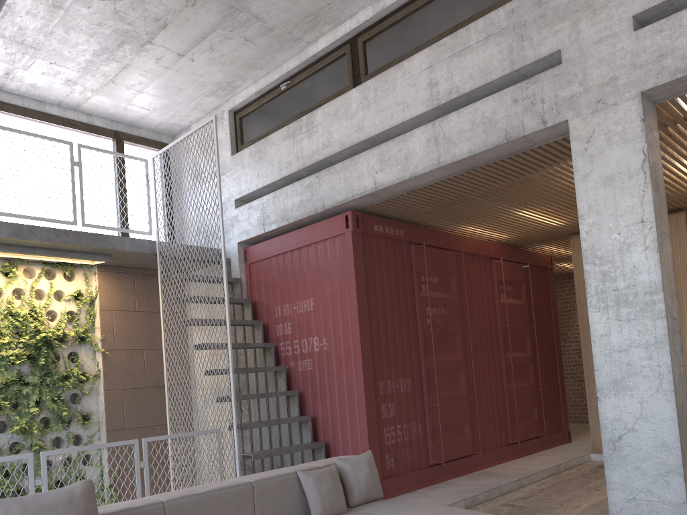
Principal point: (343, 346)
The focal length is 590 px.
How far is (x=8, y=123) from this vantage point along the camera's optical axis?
6.99 metres

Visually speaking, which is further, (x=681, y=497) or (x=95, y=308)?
(x=95, y=308)

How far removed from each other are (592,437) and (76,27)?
315 inches

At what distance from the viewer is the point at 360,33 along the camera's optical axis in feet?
20.1

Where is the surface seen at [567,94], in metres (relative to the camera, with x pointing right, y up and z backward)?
(1.72, 1.94, -4.52)

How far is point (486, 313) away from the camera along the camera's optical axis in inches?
320

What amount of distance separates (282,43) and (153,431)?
195 inches

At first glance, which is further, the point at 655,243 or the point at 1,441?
the point at 1,441

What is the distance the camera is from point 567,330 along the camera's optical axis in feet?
41.2

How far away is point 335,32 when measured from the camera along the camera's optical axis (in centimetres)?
625

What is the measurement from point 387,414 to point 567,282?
305 inches

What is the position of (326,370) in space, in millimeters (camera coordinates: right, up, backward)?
(-192, -273, -6586)

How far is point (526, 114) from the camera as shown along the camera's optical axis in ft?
15.6

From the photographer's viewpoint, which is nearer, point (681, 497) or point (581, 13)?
point (681, 497)

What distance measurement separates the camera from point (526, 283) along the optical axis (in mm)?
9097

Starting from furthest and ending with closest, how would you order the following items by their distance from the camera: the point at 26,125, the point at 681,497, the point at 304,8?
the point at 26,125 → the point at 304,8 → the point at 681,497

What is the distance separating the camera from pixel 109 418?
23.9 feet

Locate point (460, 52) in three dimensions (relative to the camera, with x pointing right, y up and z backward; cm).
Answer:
(103, 258, -518)

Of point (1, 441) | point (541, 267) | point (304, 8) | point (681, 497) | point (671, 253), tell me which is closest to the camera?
point (681, 497)

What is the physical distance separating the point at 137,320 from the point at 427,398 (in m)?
3.87

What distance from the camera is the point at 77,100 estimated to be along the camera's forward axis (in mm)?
7311

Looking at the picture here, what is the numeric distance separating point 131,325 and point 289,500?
4566 millimetres

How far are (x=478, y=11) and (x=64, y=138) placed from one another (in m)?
5.25
